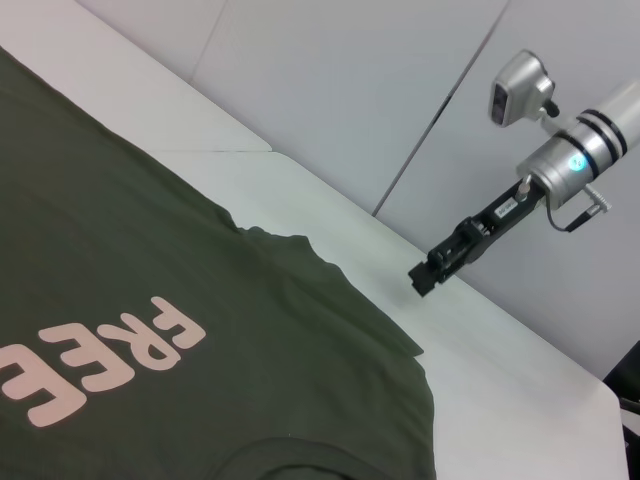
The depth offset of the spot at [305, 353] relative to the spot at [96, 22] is -551 millimeters.
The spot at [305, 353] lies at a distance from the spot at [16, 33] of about 578 millimeters.
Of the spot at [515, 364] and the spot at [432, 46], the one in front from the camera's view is the spot at [515, 364].
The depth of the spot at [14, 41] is 731 millimeters.
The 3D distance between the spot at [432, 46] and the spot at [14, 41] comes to 527 millimeters.
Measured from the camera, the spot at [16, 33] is 759 millimeters away.
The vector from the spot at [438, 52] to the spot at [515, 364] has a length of 423 millimeters.
